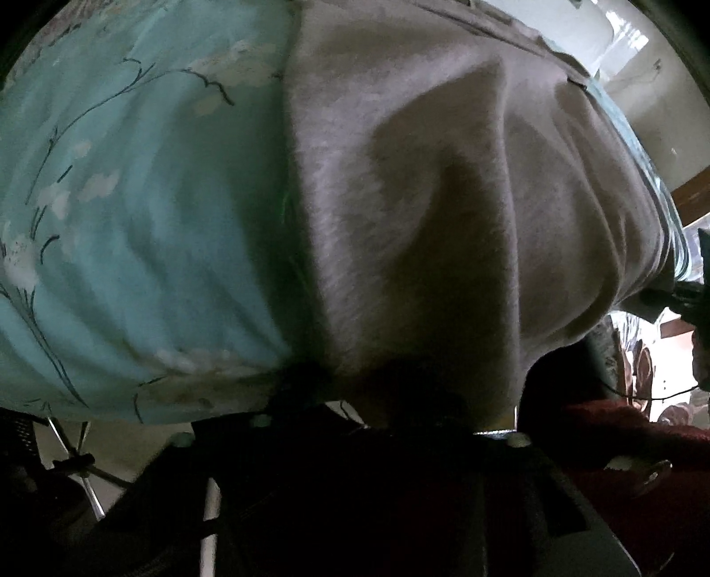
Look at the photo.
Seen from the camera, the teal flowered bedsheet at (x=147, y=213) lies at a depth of 6.5cm.
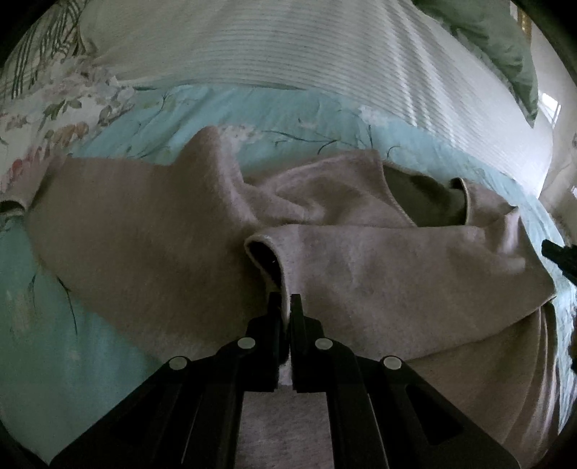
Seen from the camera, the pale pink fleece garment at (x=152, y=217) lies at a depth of 17.0cm.
